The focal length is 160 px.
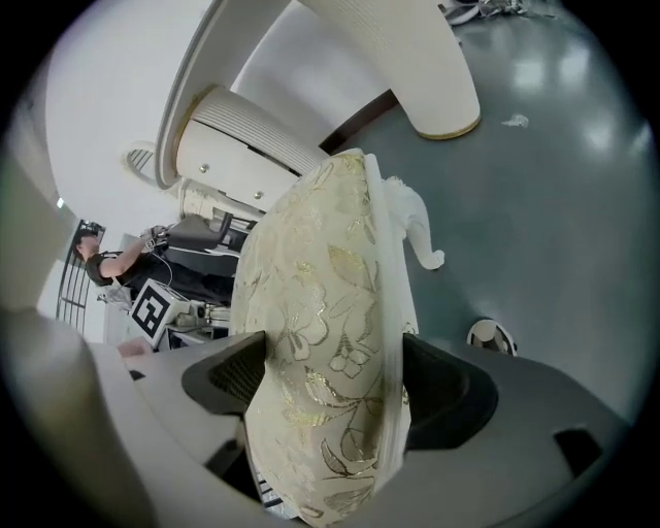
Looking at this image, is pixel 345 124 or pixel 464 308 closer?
pixel 464 308

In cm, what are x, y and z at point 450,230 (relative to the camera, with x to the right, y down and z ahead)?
(33.6, -8.3, 36.7)

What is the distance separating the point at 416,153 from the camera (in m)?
0.487

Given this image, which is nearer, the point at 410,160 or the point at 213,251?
the point at 410,160

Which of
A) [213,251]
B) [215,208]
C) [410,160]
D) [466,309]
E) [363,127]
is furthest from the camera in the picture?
[213,251]

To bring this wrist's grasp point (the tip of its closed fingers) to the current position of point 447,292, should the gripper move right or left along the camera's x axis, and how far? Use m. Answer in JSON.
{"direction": "right", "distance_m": 0.311}

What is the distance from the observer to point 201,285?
0.917 meters

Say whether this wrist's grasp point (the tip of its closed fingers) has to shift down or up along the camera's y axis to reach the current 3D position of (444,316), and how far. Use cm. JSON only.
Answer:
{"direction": "down", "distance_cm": 9.0}

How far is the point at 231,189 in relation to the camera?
20.15 inches

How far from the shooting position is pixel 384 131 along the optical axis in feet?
2.089

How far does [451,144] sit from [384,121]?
460 millimetres

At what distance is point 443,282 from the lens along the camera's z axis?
353 mm

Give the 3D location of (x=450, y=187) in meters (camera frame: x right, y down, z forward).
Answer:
(0.370, -0.224, 0.381)

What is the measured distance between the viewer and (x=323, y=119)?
739mm

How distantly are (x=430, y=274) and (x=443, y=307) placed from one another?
96 mm

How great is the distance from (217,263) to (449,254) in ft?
6.836

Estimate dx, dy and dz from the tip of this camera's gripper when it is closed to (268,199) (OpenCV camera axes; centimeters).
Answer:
(-23.5, -29.5, 46.7)

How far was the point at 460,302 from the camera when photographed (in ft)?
1.023

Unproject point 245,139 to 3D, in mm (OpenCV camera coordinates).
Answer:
(-281, -405, 408)

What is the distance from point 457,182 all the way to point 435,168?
97 millimetres

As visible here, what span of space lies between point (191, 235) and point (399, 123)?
1462 millimetres

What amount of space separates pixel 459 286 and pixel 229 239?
86.37 inches

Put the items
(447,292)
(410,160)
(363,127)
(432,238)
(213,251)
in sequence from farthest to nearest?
(213,251), (363,127), (410,160), (432,238), (447,292)

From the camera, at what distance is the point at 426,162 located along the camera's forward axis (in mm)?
450

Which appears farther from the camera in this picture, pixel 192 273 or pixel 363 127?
pixel 192 273

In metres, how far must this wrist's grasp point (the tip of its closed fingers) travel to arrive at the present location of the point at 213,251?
1.931

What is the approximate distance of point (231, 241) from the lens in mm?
1803
